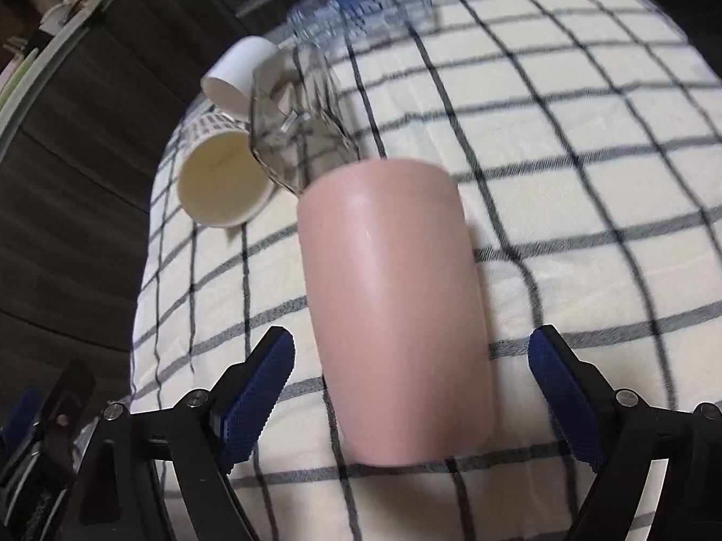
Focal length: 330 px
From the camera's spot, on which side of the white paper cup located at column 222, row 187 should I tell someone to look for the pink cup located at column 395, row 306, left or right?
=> Right
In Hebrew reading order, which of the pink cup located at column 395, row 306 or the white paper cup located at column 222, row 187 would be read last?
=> The white paper cup
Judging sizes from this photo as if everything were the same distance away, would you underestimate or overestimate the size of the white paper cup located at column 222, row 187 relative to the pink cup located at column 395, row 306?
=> Underestimate
